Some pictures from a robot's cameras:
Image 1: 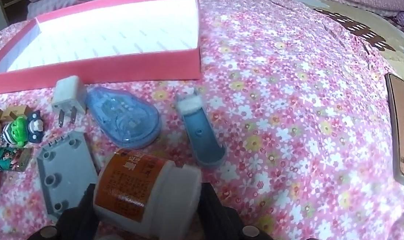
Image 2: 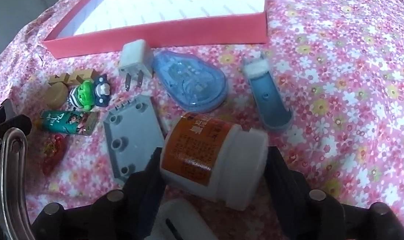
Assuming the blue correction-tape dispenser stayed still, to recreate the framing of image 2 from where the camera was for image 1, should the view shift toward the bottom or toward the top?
toward the bottom
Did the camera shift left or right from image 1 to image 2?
left
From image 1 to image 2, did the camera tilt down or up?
down
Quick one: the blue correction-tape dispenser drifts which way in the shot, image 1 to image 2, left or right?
right
